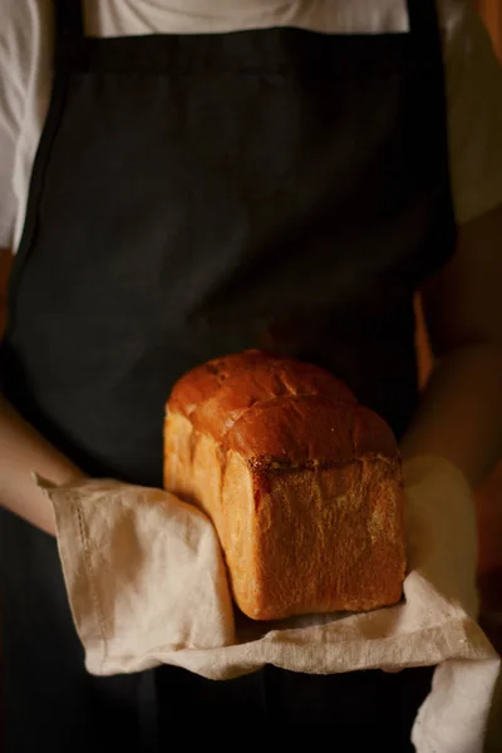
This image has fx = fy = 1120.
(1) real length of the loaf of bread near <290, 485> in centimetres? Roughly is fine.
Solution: 23 cm
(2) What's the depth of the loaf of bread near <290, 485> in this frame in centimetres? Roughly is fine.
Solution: 86 cm
